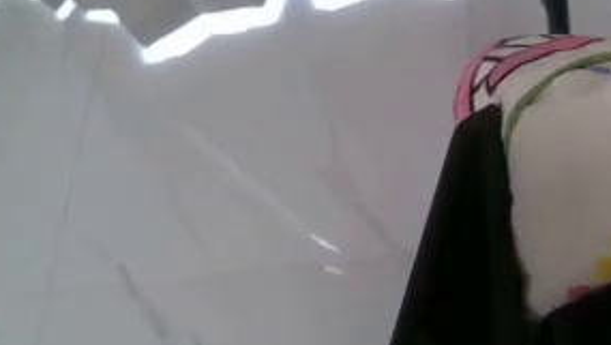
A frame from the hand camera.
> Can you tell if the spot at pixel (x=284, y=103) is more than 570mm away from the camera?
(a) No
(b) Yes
(b)
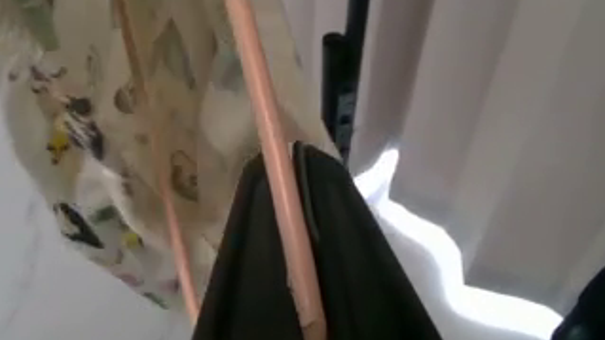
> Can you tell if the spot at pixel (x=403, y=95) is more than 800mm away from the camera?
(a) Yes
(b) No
(a)
